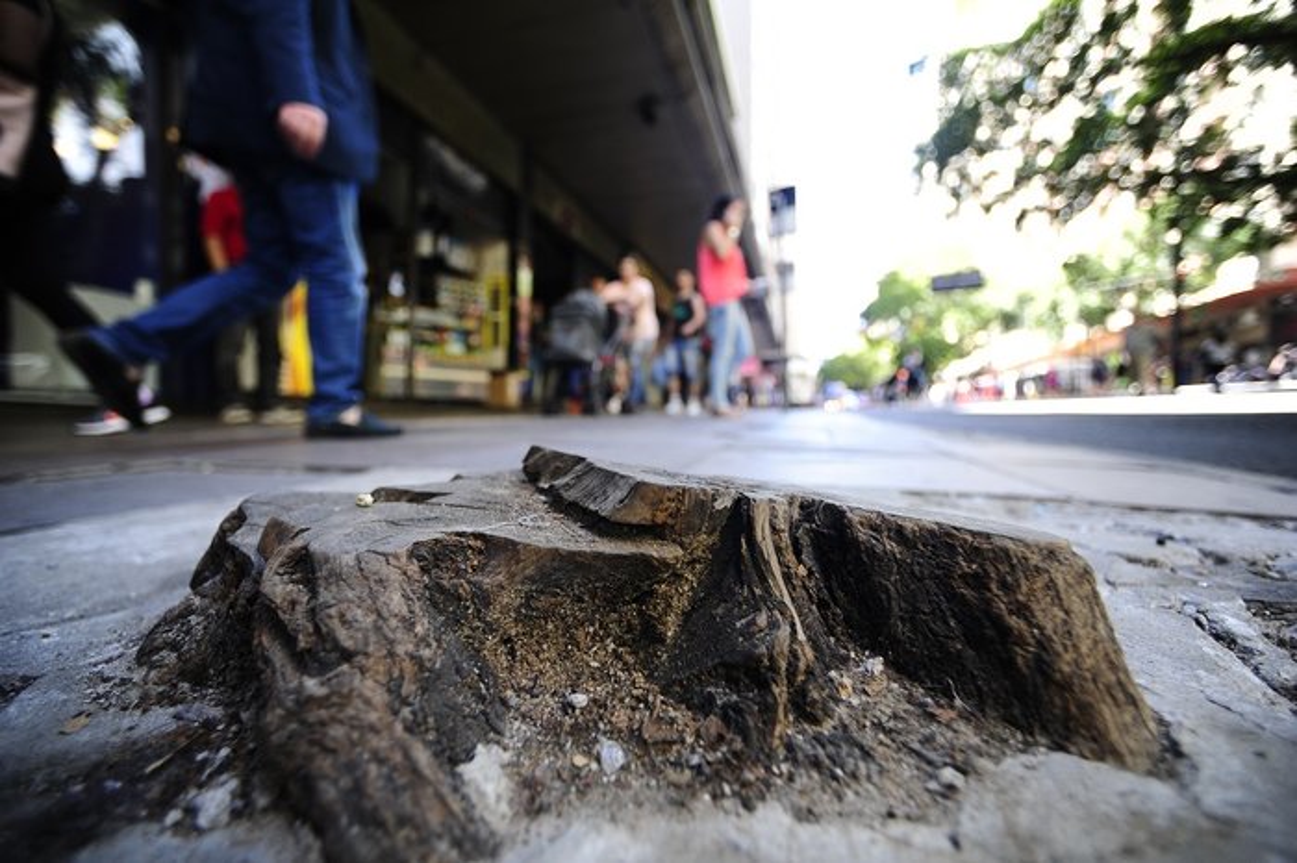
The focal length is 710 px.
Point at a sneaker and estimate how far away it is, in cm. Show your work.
Location: (119, 421)
Opposite edges: (73, 432), (169, 408)
Apparent size = sqrt((169 - 73)^2 + (432 - 408)^2) = 99 px
True size ≈ 29.6 cm
Depth = focal length * true size / apparent size = 710 * 29.6 / 99 = 212.3 cm
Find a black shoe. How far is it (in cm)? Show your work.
Location: (104, 375)
Opposite edges: (69, 334), (147, 426)
Apparent size = sqrt((147 - 69)^2 + (426 - 334)^2) = 121 px
True size ≈ 32.0 cm
Depth = focal length * true size / apparent size = 710 * 32.0 / 121 = 187.8 cm
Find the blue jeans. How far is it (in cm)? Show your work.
Location: (269, 271)
Opposite edges: (132, 363), (358, 234)
Apparent size = sqrt((358 - 132)^2 + (363 - 234)^2) = 260 px
True size ≈ 73.1 cm
Depth = focal length * true size / apparent size = 710 * 73.1 / 260 = 199.6 cm
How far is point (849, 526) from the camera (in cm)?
80.1
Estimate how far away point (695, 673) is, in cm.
74.6
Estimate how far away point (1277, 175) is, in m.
1.163
